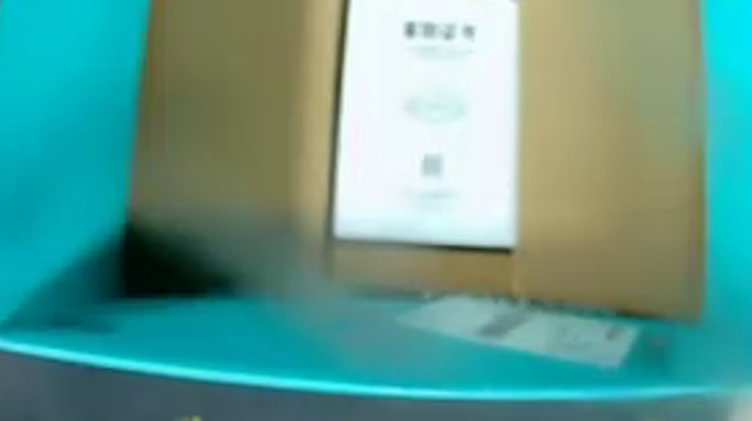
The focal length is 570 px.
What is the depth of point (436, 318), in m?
0.297
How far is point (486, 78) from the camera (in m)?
0.347
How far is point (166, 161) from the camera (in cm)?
34.4
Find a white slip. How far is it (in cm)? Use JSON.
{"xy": [428, 115], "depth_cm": 34.8}
